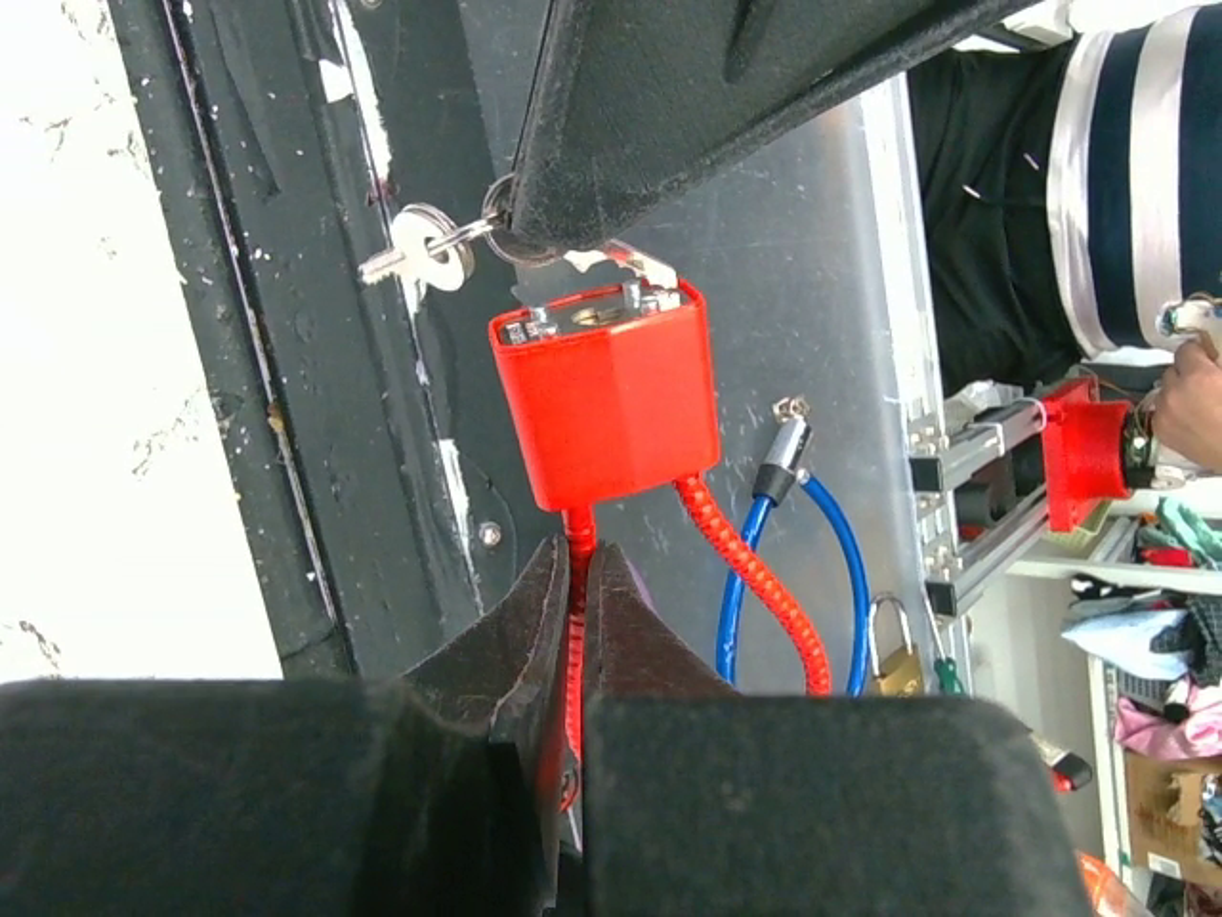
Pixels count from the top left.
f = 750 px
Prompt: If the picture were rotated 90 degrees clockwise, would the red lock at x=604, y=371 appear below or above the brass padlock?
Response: above

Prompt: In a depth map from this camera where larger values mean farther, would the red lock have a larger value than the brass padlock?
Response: no

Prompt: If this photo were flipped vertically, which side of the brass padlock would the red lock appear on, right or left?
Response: left

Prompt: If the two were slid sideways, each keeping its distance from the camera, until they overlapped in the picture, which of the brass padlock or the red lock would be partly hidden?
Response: the brass padlock

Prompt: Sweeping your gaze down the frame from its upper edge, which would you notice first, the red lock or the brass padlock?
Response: the red lock

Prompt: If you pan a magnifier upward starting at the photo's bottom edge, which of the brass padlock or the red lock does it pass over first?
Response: the brass padlock

